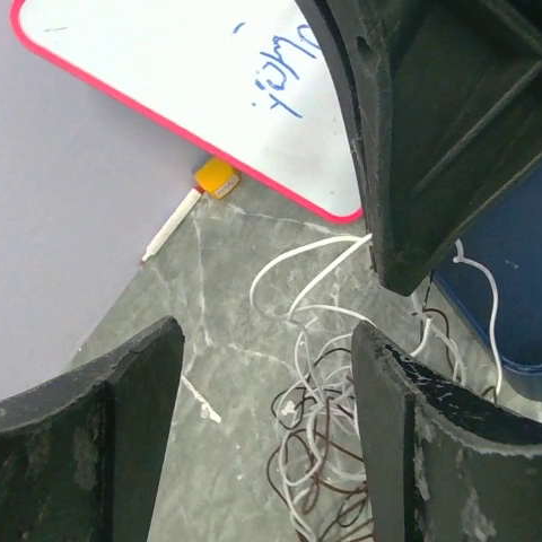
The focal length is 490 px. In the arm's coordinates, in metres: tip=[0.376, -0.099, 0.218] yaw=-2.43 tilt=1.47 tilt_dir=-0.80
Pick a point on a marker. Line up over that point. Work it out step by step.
Marker: pixel (173, 226)
Going straight down, the gripper lands at: (450, 458)
Error right in the picture ≈ -0.262 m
Error up in the picture ≈ 0.273 m
Picture right, in the arm's axes = (cos(yaw), sin(yaw)) = (cos(-2.43), sin(-2.43)) = (-0.757, -0.653)
Picture up, in the arm's axes = (-sin(yaw), cos(yaw)) = (0.653, -0.757)
Move = error right × picture right + error up × picture up = -0.262 × (-0.757, -0.653) + 0.273 × (0.653, -0.757) = (0.377, -0.036) m
New position = tip + move = (0.376, -0.099) + (0.377, -0.036) = (0.753, -0.135) m
Distance to move = √(0.377² + (-0.036)²) = 0.379 m
Lined up already (within 0.02 m)? 0.379 ≥ 0.02, so no
